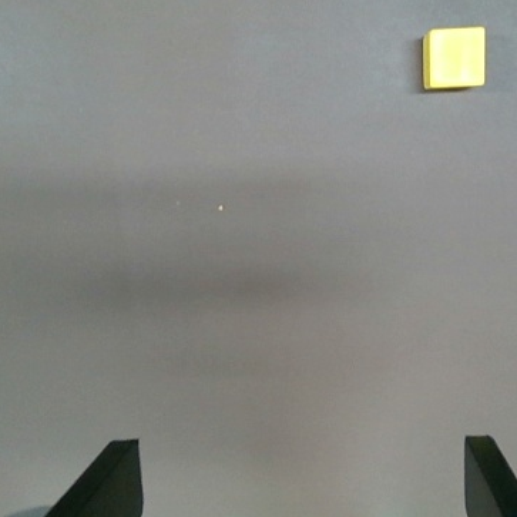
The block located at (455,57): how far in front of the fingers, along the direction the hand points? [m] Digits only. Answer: 0.349
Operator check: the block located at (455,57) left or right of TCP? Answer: right
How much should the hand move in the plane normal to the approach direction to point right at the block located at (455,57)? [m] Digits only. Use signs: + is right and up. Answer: (0.117, 0.189)
